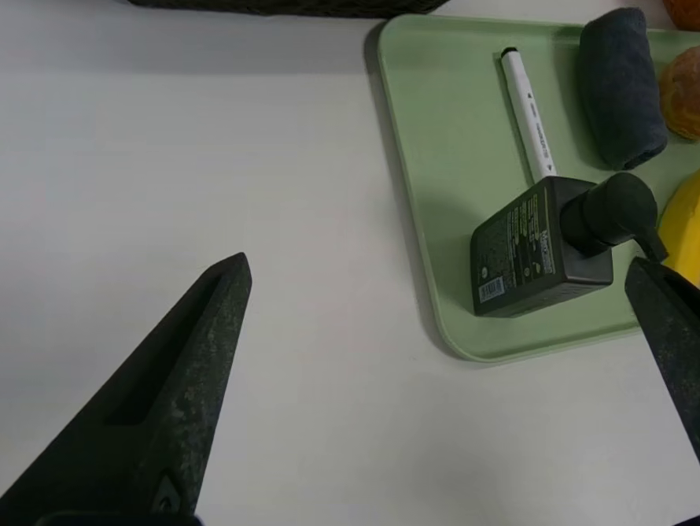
<question>Which side is the grey cloth at (616,75) on compared to the green tray at (451,115) in the image, right or left?</question>
<answer>right</answer>
<question>Relative to the green tray at (451,115), how far left/right, up/down and forward/back is the white marker at (518,83), using the camera's directions?</question>
<answer>right: 2.1 inches, up: 1.1 inches and forward: 0.4 inches</answer>
<question>Is the dark bottle at (543,242) too wide for a parallel gripper with a 1.4 inches stroke? Write 1 for yes and 0 for no.</question>
<answer>1</answer>
